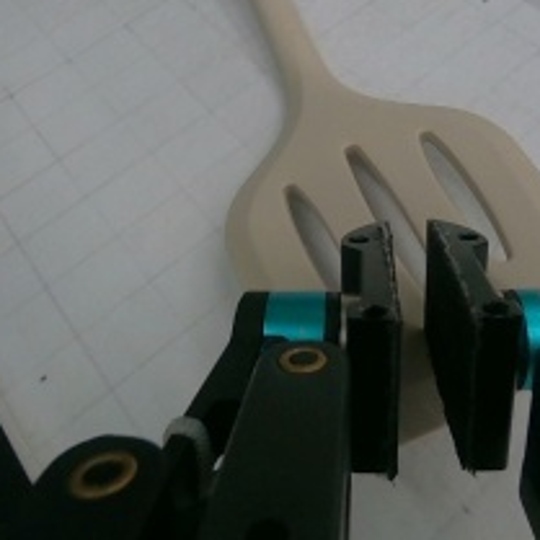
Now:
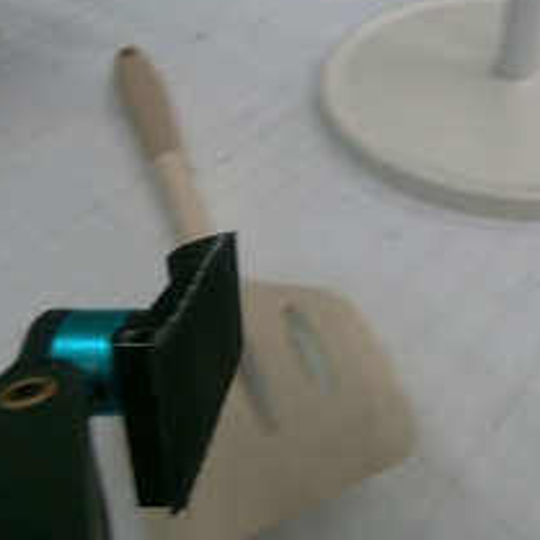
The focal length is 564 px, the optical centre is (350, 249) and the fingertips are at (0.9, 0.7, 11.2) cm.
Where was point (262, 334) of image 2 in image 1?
[397, 168]
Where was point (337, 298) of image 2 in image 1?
[490, 128]
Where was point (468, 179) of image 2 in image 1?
out of view
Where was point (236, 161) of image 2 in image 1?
out of view
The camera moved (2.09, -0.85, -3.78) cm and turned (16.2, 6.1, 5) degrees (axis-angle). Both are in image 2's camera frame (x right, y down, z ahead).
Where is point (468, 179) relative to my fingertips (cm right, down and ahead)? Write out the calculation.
Same point in image 1: out of view, so can't triangulate
Depth by eye ~ 24.5 cm
Right of the camera = (x - centre x) * depth / focal length = (468 - 350) * 24.5 / 564 = 5.1 cm
Down from the camera = (y - centre y) * depth / focal length = (179 - 249) * 24.5 / 564 = -3.0 cm
Offset = (right, down, depth) - fingertips = (5.1, -3.0, 24.5) - (0.9, 0.7, 11.2) = (4.2, -3.7, 13.3) cm
Between the fingers? no
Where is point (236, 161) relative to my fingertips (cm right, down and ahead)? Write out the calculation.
Same point in image 1: out of view, so can't triangulate
Depth by eye ~ 27.8 cm
Right of the camera = (x - centre x) * depth / focal length = (236 - 350) * 27.8 / 564 = -5.6 cm
Down from the camera = (y - centre y) * depth / focal length = (161 - 249) * 27.8 / 564 = -4.3 cm
Offset = (right, down, depth) - fingertips = (-5.6, -4.3, 27.8) - (0.9, 0.7, 11.2) = (-6.5, -5.0, 16.6) cm
Between the fingers? no
